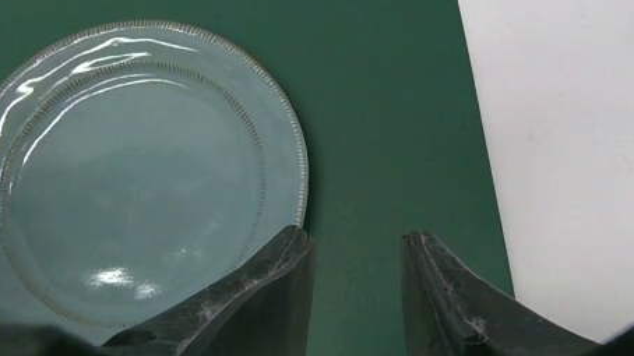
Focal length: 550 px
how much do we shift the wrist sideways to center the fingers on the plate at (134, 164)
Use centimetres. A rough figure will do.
left by 14 centimeters
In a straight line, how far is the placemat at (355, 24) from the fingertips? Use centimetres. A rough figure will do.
26 centimeters
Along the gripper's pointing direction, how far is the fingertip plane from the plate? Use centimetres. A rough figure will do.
15 centimeters
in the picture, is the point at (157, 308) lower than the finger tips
yes
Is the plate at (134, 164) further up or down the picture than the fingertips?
up
